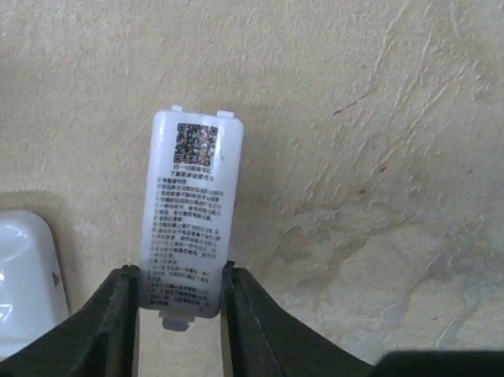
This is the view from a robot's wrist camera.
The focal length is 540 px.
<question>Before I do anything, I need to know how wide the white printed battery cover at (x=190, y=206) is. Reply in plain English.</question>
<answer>The width across the white printed battery cover at (x=190, y=206) works out to 23 mm.</answer>
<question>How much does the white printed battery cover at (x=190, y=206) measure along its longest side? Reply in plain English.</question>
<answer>The longest side of the white printed battery cover at (x=190, y=206) is approximately 60 mm.</answer>
